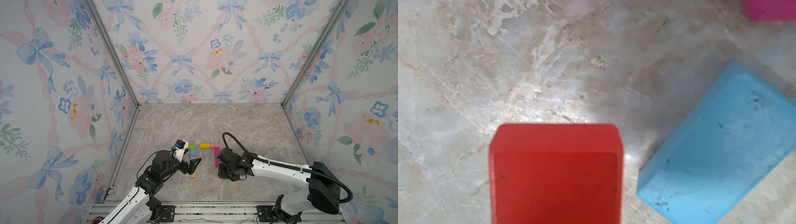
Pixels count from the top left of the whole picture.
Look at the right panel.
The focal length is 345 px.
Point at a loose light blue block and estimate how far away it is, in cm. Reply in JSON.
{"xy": [725, 150], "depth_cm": 11.8}
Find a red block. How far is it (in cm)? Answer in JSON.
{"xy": [556, 199], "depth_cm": 7.5}
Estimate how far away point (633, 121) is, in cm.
13.9
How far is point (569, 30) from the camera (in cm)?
13.6
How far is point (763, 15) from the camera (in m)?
0.10
